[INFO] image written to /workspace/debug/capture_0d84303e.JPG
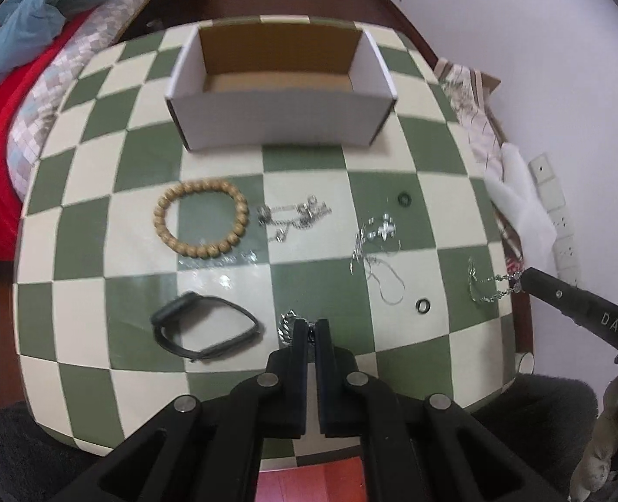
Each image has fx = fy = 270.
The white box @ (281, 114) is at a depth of 19.4cm.
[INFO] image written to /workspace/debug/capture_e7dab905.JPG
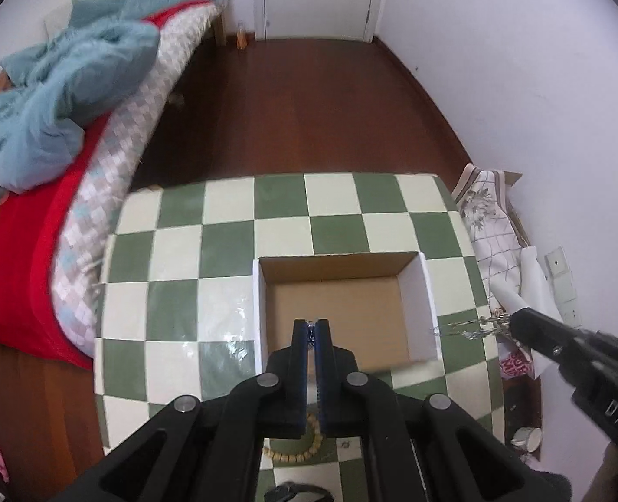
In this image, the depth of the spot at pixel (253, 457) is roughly 5.0cm.
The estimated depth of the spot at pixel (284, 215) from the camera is 36.8cm.
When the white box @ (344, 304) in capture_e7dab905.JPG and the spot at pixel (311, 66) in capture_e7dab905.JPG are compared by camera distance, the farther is the spot at pixel (311, 66) in capture_e7dab905.JPG.
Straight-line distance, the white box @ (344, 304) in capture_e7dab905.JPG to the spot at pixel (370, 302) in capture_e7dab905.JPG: 3.4cm.
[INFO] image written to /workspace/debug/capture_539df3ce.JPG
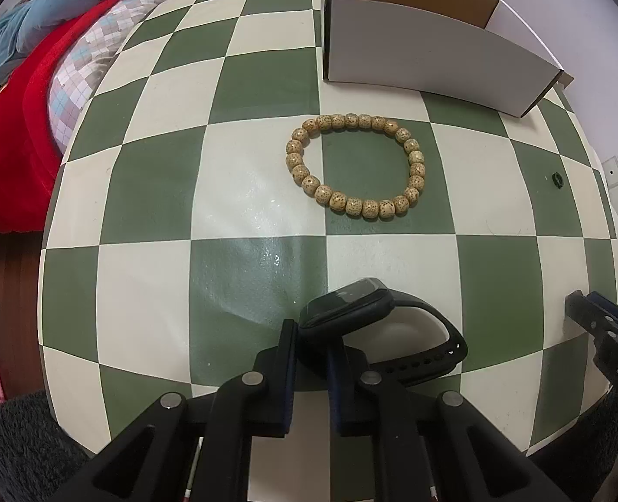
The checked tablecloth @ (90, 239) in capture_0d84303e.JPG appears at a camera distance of 18.7cm.
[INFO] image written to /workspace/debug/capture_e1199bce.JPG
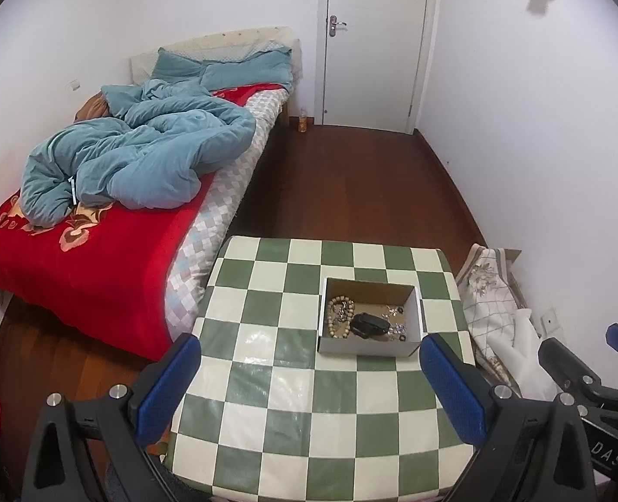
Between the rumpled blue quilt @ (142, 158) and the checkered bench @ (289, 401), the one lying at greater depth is the rumpled blue quilt.
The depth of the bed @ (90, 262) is 51.8cm.
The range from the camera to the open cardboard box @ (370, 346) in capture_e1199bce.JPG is 42.7cm.
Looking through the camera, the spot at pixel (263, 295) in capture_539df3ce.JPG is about 13.5cm away.
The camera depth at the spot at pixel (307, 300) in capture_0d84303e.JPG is 20.4cm.
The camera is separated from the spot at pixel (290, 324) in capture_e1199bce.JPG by 50.3cm.
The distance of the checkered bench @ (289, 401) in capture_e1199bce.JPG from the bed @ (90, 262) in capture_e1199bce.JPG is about 59.3cm.
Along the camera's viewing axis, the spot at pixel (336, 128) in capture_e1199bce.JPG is 223.0cm out.
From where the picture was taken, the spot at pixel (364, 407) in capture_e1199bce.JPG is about 39.5cm away.
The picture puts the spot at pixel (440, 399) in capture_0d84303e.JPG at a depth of 6.4cm.
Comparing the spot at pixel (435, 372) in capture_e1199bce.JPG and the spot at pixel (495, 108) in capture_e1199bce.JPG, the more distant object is the spot at pixel (495, 108) in capture_e1199bce.JPG.
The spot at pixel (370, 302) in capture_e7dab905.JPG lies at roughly 32.1cm from the camera.
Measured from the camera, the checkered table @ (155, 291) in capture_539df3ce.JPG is 13.5cm away.
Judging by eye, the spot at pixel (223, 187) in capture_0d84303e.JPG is 21.1cm from the camera.
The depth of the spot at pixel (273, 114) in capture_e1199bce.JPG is 134.2cm.
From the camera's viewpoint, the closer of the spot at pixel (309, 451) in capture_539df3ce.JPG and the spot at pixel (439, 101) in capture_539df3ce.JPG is the spot at pixel (309, 451) in capture_539df3ce.JPG.
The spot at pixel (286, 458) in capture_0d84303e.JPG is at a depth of 16.9cm.
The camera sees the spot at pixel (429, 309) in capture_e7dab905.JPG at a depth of 25.2cm.
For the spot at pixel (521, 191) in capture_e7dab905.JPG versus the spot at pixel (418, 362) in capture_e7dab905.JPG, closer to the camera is the spot at pixel (418, 362) in capture_e7dab905.JPG.
